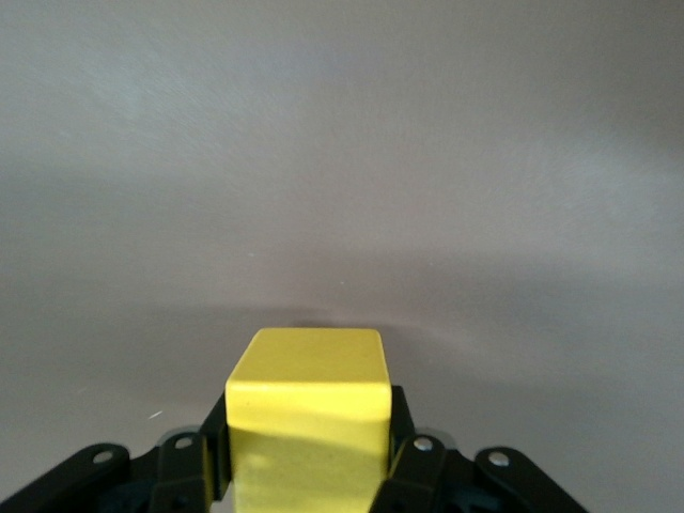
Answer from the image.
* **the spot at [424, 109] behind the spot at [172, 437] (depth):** 7 cm.
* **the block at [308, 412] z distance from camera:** 12 cm.
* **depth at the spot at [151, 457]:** 11 cm.
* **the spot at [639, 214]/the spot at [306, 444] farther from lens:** The spot at [639, 214].
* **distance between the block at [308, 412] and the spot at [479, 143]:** 14 cm.
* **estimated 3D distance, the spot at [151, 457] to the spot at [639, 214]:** 22 cm.
